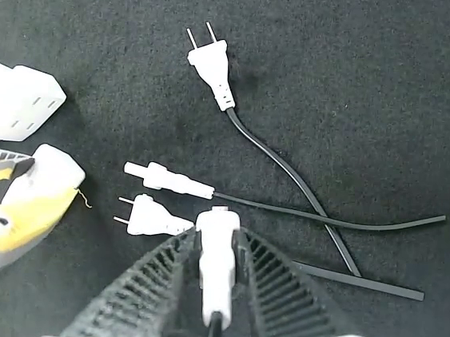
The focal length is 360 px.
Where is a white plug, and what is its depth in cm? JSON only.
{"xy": [217, 263], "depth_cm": 11.9}
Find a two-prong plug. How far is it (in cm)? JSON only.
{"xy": [153, 221], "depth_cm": 20.8}
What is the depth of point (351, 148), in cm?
20.4
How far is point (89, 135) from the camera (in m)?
0.233
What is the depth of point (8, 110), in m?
0.215
